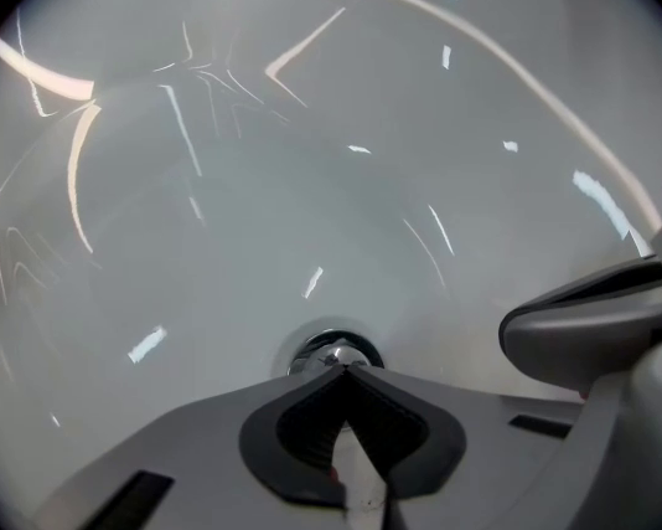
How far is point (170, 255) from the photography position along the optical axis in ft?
0.405

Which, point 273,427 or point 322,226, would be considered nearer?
point 273,427

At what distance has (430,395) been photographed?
0.062 meters

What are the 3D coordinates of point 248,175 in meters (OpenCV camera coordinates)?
(-0.071, -0.077, 0.148)

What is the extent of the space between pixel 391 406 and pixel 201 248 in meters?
0.154

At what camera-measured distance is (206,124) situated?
0.151 m

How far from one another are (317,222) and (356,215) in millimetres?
32

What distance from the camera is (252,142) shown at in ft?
0.507

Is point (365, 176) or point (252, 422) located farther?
point (365, 176)

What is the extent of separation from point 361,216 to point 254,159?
0.109m

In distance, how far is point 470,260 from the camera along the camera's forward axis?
139 millimetres

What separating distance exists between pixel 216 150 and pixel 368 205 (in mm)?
151

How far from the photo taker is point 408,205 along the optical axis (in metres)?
0.150

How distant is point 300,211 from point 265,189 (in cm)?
3.6

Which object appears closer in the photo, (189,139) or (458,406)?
(458,406)

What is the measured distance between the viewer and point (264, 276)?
128mm

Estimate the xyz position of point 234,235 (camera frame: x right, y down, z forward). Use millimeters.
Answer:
(-71, -22, 130)

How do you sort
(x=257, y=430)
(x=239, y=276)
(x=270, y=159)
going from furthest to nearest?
(x=270, y=159) > (x=239, y=276) > (x=257, y=430)

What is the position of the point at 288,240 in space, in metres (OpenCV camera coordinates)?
(-0.032, -0.019, 0.138)

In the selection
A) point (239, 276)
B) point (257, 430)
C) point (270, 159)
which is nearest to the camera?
point (257, 430)

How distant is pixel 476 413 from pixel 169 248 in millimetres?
207

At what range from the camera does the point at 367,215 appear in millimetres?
150

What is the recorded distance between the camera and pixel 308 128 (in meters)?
0.156
